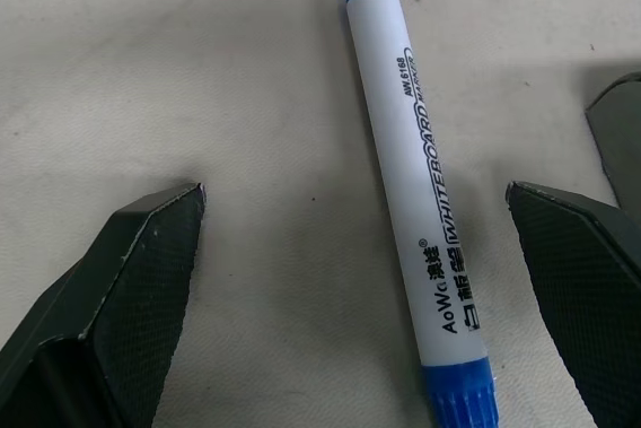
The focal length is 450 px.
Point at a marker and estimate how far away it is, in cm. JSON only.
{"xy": [451, 349], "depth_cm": 8.8}
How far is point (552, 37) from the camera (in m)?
0.13
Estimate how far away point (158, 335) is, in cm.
7.4
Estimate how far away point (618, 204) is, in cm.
11.3
